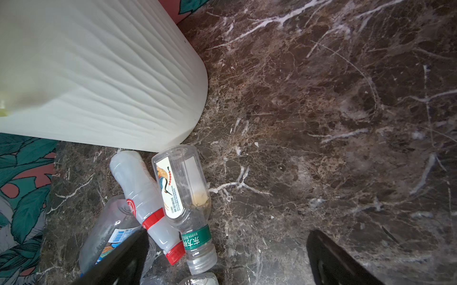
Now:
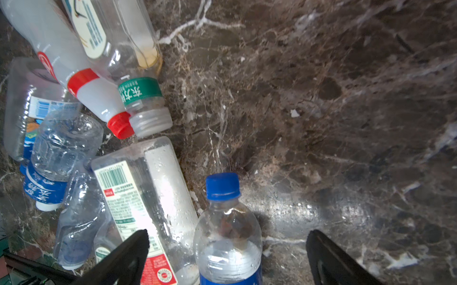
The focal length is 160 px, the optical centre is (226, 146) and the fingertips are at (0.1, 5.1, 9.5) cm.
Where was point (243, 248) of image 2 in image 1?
out of view
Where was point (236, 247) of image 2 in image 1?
out of view
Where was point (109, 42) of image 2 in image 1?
[184, 211]
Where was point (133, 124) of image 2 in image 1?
[190, 265]
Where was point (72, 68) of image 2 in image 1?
[149, 211]
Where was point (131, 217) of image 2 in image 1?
out of view
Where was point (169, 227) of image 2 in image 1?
out of view
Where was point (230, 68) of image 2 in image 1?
[263, 221]
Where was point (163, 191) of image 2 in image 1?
out of view
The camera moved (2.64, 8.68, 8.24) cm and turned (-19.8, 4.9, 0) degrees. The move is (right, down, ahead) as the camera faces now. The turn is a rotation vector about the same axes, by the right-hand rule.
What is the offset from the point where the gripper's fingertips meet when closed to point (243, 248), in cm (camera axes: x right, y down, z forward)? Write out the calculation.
Same point in image 1: out of view, so can't triangulate
Depth by eye ≈ 12.8 cm
Right of the camera ≈ 1.4 cm
Down from the camera ≈ 7.6 cm
From the fingertips = (right, down, depth) - fingertips = (1.4, 7.6, 12.8) - (0.1, 5.1, 9.5) = (1.3, 2.5, 3.3) cm
Between the fingers? no
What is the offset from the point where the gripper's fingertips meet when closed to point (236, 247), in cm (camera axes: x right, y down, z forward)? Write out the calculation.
Same point in image 1: out of view, so can't triangulate
Depth by eye ≈ 12.7 cm
Right of the camera ≈ 0.8 cm
Down from the camera ≈ 7.5 cm
From the fingertips = (right, down, depth) - fingertips = (0.8, 7.5, 12.7) - (0.1, 5.1, 9.5) = (0.7, 2.4, 3.2) cm
Between the fingers? no
